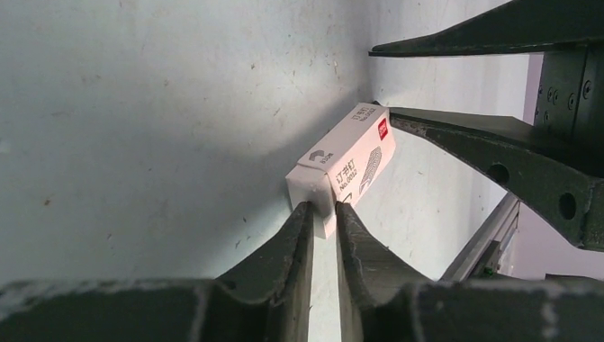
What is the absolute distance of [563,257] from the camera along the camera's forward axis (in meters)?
0.66

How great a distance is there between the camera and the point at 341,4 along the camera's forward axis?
167mm

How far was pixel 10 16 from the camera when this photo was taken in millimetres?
80

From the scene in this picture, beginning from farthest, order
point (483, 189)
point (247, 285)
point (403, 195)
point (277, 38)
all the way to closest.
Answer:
point (483, 189), point (403, 195), point (277, 38), point (247, 285)

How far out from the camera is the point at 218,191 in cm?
12.8

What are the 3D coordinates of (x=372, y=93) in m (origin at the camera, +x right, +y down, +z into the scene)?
(0.037, -0.041, 0.200)

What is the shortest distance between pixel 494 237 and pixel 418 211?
1.055 feet

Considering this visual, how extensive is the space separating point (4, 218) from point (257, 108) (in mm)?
77

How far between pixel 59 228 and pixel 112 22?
5.0 cm

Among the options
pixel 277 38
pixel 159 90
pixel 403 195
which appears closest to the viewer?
pixel 159 90

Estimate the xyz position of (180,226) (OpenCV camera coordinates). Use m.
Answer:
(-0.036, 0.017, 0.118)

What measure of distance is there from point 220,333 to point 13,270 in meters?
0.07

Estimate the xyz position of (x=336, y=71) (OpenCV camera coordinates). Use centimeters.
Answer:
(1.6, -4.5, 17.2)

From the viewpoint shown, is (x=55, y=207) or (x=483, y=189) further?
(x=483, y=189)

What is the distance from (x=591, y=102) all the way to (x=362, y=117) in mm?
86

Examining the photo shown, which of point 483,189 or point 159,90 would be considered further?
point 483,189

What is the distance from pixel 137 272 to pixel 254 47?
0.08 m

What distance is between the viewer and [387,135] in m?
0.18

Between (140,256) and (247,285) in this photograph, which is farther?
(140,256)

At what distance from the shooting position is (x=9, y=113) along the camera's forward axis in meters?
0.08

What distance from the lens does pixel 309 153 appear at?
0.16 metres

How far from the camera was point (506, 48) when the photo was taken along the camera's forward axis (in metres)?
0.13

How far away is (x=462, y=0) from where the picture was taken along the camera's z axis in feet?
0.96
